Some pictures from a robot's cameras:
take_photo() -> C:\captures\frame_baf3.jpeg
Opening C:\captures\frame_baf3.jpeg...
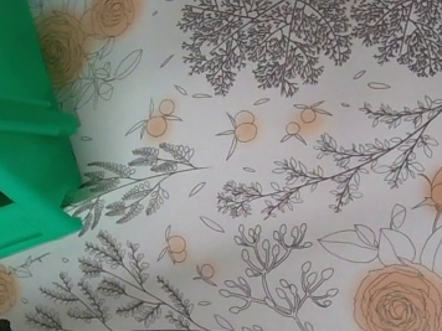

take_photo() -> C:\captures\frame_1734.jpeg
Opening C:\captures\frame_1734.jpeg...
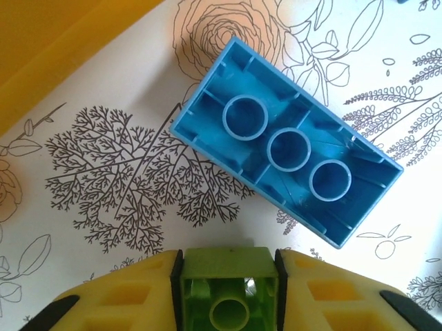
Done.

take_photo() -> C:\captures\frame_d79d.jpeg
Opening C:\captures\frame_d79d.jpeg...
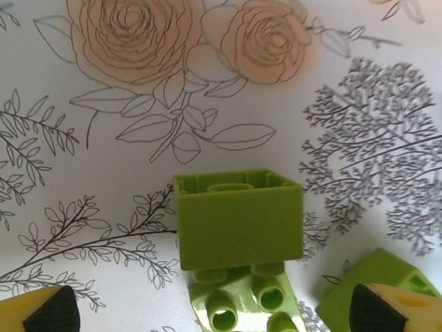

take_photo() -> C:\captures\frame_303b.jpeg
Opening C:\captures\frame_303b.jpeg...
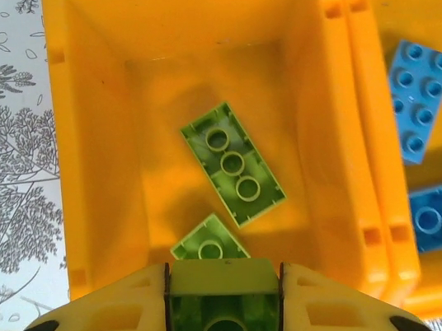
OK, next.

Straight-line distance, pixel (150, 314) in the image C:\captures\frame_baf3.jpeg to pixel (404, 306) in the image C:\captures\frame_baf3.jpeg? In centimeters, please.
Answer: Approximately 12.3 cm
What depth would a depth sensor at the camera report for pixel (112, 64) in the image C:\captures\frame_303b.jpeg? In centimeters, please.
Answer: Approximately 17.8 cm
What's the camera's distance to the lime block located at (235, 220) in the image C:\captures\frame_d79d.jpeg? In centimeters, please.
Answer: Approximately 8.8 cm
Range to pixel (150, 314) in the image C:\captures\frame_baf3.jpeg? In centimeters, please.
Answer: Approximately 24.9 cm
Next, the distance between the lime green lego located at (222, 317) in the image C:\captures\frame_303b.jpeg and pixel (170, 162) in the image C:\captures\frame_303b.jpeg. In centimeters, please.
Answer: Approximately 13.5 cm
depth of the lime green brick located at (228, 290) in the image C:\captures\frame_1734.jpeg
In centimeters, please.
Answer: Approximately 8.6 cm
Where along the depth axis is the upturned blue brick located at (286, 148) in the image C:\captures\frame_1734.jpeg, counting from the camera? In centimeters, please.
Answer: Approximately 8.9 cm
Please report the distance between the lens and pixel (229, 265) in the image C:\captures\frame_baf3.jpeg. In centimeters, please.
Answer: Approximately 23.3 cm
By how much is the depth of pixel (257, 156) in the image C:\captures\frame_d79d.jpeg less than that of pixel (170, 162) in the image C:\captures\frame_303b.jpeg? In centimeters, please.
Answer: 8.1 cm
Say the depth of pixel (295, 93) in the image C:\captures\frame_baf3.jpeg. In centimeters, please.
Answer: Approximately 22.1 cm
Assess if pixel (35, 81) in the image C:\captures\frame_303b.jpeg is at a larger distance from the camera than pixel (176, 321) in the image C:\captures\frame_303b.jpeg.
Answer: Yes
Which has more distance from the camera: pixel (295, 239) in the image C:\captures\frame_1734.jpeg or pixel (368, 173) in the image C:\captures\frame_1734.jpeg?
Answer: Pixel (295, 239) in the image C:\captures\frame_1734.jpeg
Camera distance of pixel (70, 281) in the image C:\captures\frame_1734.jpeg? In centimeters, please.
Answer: Approximately 10.7 cm
